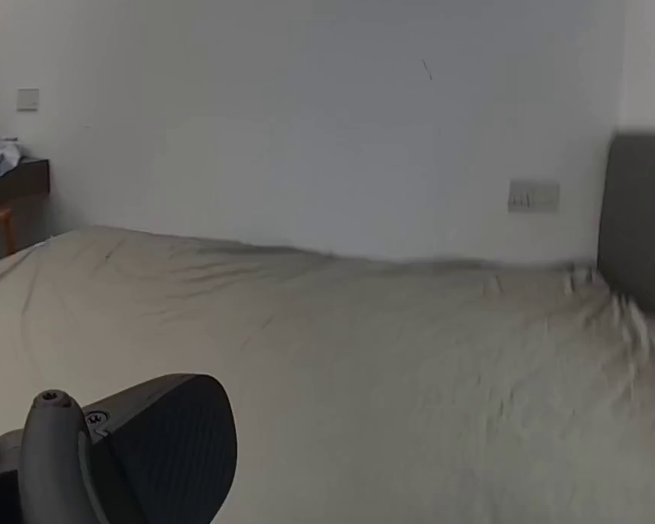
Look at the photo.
depth of the spot at pixel (227, 440) (cm):
10.5
depth of the spot at pixel (478, 39) (cm):
118.2
depth of the spot at pixel (263, 407) (cm):
73.7
depth of the spot at pixel (374, 459) (cm):
60.8
depth of the spot at pixel (383, 86) (cm):
130.5
